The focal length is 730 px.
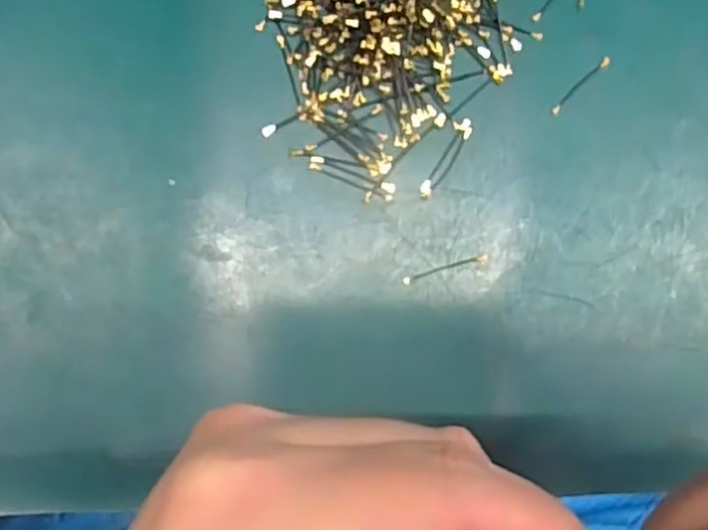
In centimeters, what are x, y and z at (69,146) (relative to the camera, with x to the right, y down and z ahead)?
(-8.4, -3.5, 22.8)

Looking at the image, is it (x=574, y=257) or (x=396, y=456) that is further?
(x=574, y=257)

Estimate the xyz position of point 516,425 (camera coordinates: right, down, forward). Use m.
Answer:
(0.051, 0.050, 0.224)

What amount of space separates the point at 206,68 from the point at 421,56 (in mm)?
66

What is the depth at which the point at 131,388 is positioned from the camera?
8.86 inches

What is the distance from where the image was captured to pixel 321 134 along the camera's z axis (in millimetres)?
227

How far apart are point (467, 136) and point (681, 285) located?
0.09 meters

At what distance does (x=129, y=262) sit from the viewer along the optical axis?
0.23m

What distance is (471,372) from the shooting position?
0.23 metres

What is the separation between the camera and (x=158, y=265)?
0.23 m

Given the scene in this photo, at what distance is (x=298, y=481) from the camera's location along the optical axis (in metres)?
0.12

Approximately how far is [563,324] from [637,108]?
0.08m

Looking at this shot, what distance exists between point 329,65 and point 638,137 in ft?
0.34

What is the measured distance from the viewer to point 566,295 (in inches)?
8.89

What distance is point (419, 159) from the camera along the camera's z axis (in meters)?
0.23

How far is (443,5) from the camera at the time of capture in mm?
227

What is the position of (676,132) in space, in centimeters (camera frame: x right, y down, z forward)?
(10.8, -4.4, 23.1)

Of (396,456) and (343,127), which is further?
(343,127)

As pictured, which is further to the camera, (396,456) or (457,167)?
(457,167)

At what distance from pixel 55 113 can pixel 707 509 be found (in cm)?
20.4

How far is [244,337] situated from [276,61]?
0.279 feet
